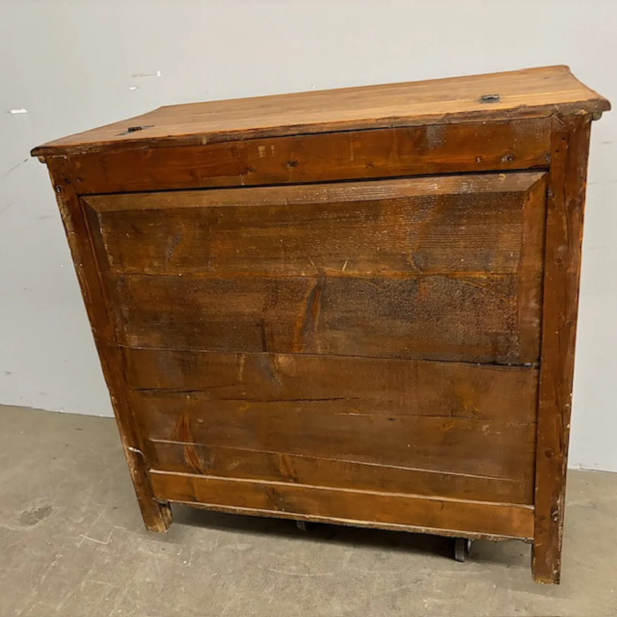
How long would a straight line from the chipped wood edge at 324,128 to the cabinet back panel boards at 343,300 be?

about 37 cm

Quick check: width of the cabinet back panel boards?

about 110 cm

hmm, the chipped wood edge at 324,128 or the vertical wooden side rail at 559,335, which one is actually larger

the chipped wood edge

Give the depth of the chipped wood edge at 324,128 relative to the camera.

about 194 cm

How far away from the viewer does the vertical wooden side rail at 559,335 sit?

about 200 cm

